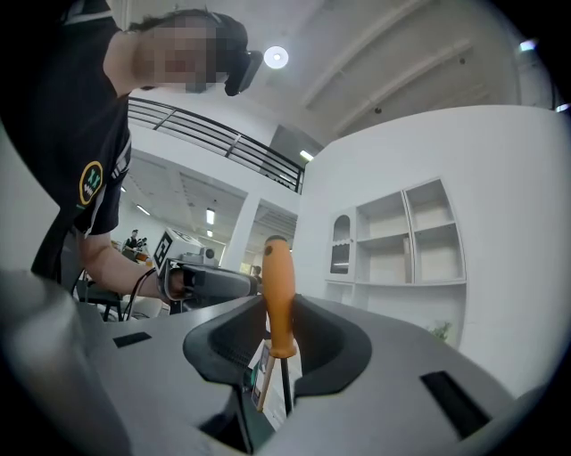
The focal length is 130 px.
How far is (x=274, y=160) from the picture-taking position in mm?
2584

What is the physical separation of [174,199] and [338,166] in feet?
12.549

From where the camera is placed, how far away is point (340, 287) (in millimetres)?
1183

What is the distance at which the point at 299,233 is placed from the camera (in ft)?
7.191

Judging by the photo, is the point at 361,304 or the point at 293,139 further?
the point at 293,139

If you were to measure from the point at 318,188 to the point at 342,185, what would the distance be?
530mm

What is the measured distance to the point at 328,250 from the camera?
47.18 inches

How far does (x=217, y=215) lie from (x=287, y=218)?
77.32 inches

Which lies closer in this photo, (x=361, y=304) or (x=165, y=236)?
(x=165, y=236)

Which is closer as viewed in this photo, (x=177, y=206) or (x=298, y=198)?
(x=298, y=198)

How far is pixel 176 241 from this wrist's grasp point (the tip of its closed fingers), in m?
0.182

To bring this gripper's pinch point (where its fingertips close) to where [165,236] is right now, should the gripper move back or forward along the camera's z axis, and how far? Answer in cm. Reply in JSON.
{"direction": "forward", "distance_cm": 8.3}

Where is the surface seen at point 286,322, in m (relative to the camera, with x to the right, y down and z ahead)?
(0.002, 0.081, 0.103)

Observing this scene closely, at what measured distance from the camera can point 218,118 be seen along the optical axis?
2.297 metres

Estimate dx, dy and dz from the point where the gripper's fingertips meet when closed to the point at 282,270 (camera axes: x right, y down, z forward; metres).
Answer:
(0.005, -0.019, 0.001)

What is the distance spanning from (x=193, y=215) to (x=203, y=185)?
6.479ft

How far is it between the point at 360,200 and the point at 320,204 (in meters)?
0.683

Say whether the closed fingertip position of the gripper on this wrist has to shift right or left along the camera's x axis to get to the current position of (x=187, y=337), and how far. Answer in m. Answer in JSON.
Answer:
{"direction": "left", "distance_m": 0.039}

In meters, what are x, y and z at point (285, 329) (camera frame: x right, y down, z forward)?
(0.001, 0.089, 0.102)

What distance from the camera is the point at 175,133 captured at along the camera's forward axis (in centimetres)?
162.9

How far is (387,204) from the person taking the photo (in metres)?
0.949

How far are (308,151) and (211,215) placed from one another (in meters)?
3.548

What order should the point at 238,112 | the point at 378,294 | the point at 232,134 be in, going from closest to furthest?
the point at 378,294
the point at 232,134
the point at 238,112

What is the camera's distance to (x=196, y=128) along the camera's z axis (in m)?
1.827

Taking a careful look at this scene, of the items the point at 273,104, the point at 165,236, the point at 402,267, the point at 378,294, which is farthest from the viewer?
the point at 273,104

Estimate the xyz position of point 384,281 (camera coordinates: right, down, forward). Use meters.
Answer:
(0.788, 0.420, 0.884)

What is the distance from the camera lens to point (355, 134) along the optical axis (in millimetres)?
1765
